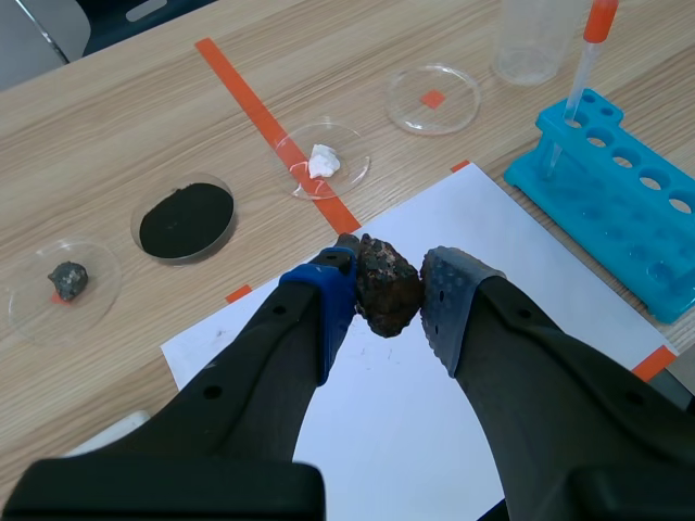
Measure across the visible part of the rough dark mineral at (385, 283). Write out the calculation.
Actual span ~ 3.5 cm
Opposite edges: (371, 236), (400, 332)
Span in the image = sqrt((400 - 371)**2 + (332 - 236)**2) = 100 px
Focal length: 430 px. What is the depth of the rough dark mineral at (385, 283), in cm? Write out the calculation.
Depth = focal length * actual span / span in the image = 430 * 3.5 / 100 = 15.1 cm
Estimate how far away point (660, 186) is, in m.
0.27
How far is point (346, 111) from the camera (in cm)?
41.8
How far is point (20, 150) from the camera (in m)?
0.42
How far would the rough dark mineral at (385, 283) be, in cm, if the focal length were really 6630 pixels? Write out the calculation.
Depth = focal length * actual span / span in the image = 6630 * 3.5 / 100 = 232.1 cm
